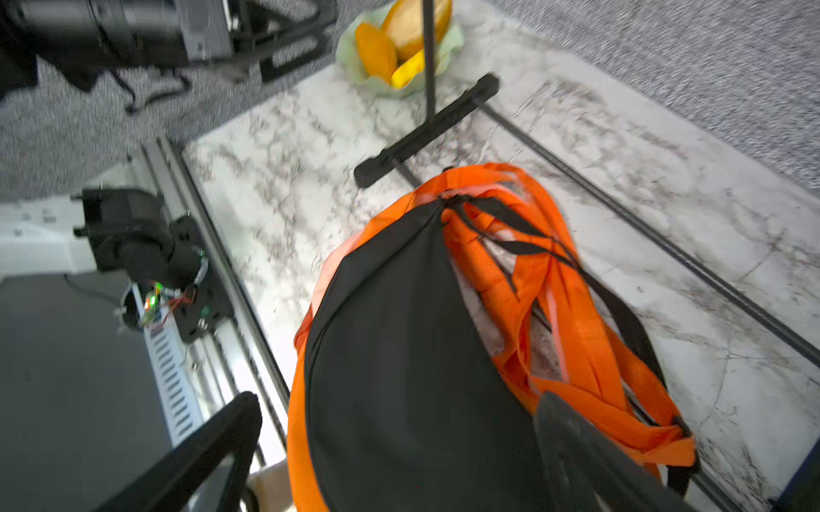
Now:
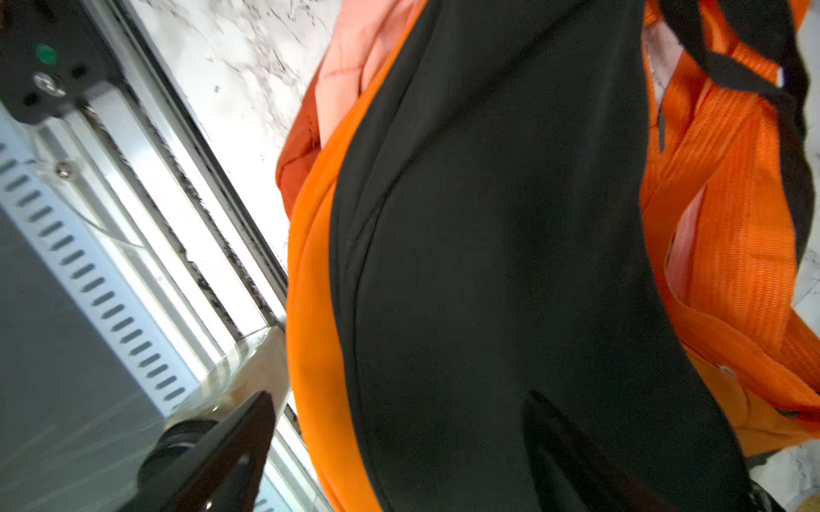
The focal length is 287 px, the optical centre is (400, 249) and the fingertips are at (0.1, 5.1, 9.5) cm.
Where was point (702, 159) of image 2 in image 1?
[533, 291]
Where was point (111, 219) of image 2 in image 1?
[209, 389]
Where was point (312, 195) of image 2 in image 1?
[303, 337]
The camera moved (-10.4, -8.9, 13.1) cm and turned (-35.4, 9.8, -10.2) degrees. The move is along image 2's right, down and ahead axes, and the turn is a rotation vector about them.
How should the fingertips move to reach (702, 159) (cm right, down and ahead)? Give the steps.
Match in image 1: (533, 291)
Lens distortion: small
Corrected for the turn = (533, 291) rotated by (35.4, -9.8, 10.2) degrees = (491, 127)
Shift in x = 491 - 702 = -211 px
Pixels from centre = 491 - 400 = 91 px
Depth = (focal length · move right - pixels from centre · move ahead) / shift = (287 · (-10.4) - 91 · 13.1) / (-211) = (-2984.8 - 1192.1) / (-211) = -4176.9 / (-211) = 19.8 cm
Right of the camera ≈ 20.9 cm
Down from the camera ≈ -5.8 cm
From the fingertips = (right, down, depth) - fingertips = (20.9, -5.8, 19.8) - (0.1, 5.1, 9.5) = (20.8, -10.9, 10.3) cm
Between the fingers? no
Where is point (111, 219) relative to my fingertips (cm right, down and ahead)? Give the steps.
Match in image 1: (209, 389)
Lens distortion: small, but non-square pixels can throw off triangulation
Estimated depth ≈ 20.5 cm
Right of the camera ≈ -20.7 cm
Down from the camera ≈ -2.0 cm
From the fingertips = (right, down, depth) - fingertips = (-20.7, -2.0, 20.5) - (0.1, 5.1, 9.5) = (-20.8, -7.1, 11.0) cm
Between the fingers? no
